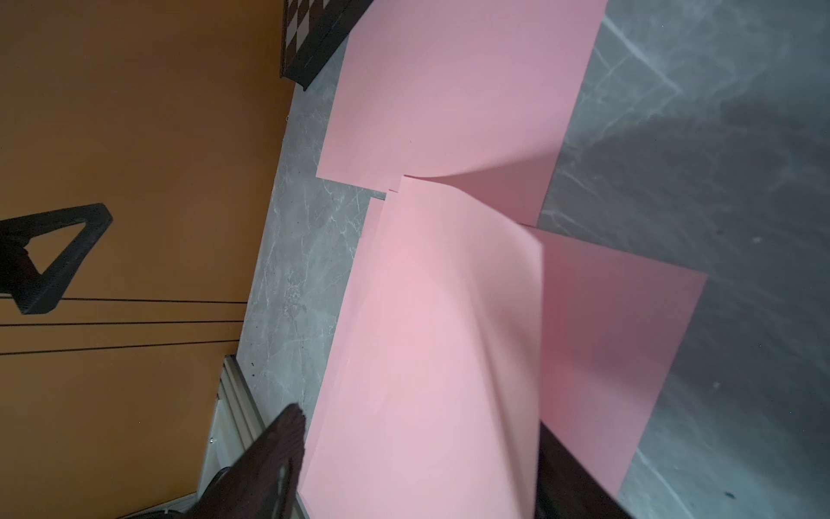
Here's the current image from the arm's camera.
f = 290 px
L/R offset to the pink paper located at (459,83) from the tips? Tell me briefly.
Something like 39 mm right.
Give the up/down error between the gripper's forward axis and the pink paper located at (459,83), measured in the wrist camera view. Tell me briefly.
Roughly 97 mm up.
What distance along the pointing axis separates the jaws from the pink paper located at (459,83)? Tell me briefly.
Looks like 191 mm.
